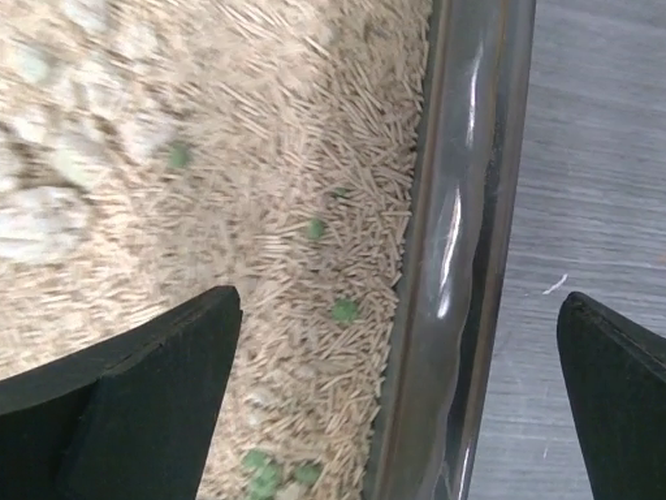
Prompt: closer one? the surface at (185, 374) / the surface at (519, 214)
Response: The surface at (185, 374)

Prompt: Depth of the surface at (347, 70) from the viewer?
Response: Around 7 in

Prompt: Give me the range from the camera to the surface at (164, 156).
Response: Around 7 in

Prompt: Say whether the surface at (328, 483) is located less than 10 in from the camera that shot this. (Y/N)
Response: Y

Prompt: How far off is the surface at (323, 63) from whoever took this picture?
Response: Around 7 in

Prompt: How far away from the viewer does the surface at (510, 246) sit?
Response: Around 8 in

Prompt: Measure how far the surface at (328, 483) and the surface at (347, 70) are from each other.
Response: Around 6 in

